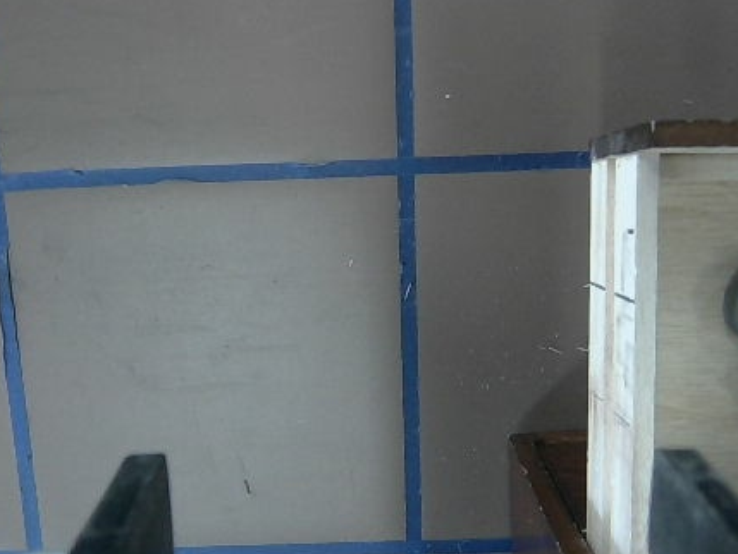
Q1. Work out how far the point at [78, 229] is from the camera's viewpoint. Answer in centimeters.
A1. It's roughly 46.1 centimeters from the lens.

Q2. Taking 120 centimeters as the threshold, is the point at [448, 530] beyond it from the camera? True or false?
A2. False

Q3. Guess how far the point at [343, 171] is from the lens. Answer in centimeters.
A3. Estimated at 45.5 centimeters.

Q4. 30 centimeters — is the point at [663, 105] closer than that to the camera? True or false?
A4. False

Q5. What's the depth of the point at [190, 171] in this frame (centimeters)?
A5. Maybe 45.5 centimeters.

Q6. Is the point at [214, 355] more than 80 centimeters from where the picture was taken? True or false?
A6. False

